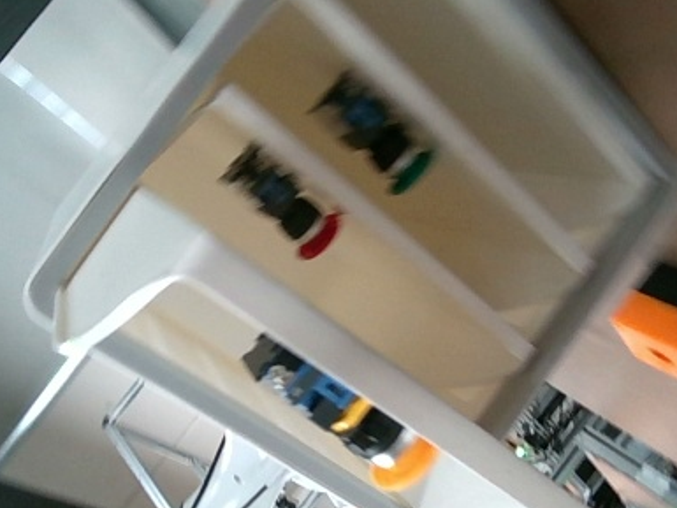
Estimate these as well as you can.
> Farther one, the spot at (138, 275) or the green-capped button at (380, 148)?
The green-capped button at (380, 148) is more distant.
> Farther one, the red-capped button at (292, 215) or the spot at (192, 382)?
The red-capped button at (292, 215) is more distant.
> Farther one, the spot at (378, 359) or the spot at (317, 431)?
The spot at (317, 431) is more distant.
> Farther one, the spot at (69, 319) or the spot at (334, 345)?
The spot at (69, 319) is more distant.
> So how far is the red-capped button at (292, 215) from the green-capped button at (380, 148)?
That's roughly 69 mm.
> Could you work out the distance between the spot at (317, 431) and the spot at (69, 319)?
I'd say 183 mm.
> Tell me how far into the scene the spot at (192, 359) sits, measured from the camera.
Around 370 mm.
